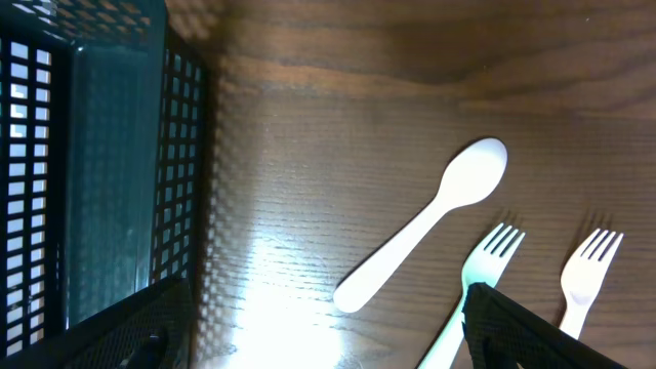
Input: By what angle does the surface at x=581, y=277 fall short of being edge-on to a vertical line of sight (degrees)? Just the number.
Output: 85
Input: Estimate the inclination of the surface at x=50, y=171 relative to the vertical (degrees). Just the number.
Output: 18
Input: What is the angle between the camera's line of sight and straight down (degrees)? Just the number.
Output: 7
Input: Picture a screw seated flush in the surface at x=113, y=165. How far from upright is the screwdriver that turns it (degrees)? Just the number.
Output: 1
